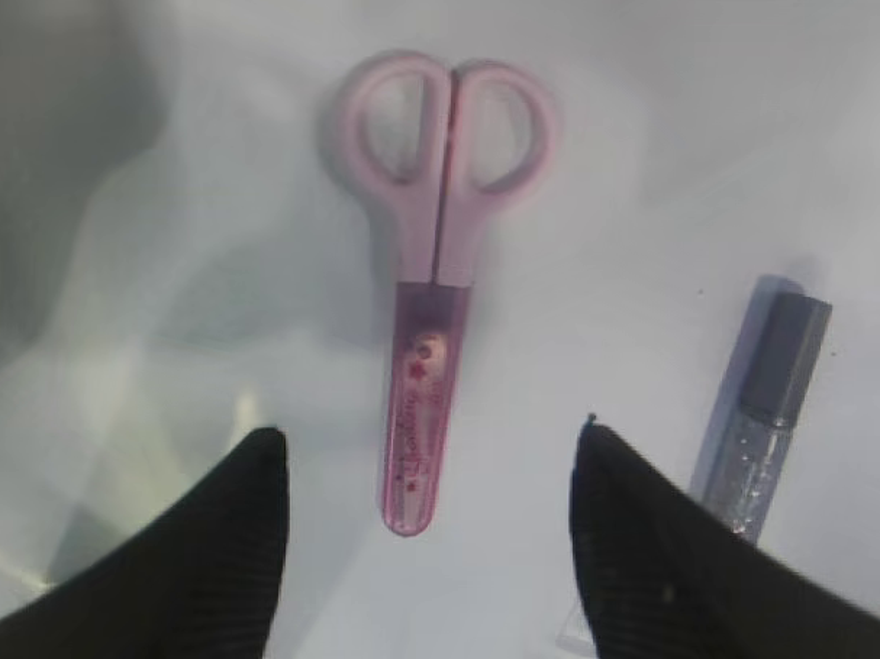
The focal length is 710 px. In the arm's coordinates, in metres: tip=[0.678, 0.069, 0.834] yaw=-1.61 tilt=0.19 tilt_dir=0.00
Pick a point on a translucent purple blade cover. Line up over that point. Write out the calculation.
Translucent purple blade cover: at (431, 357)
Spot straight below the gripper: (428, 366)
Error right in the image: about 0.000 m
Error up in the image: about 0.003 m
Image right, in the arm's axes = (cos(yaw), sin(yaw)) = (cos(-1.61), sin(-1.61)) = (-0.039, -0.999)
Image up, in the arm's axes = (-sin(yaw), cos(yaw)) = (0.999, -0.039)
Move = error right * image right + error up * image up = 0.000 * (-0.039, -0.999) + 0.003 * (0.999, -0.039) = (0.003, 0.000) m
Target = tip + move = (0.678, 0.069) + (0.003, 0.000) = (0.681, 0.069) m
Distance to move = sqrt(0.003^2 + 0.000^2) = 0.003 m
Already lined up (within 0.02 m)? 0.003 < 0.02, so yes
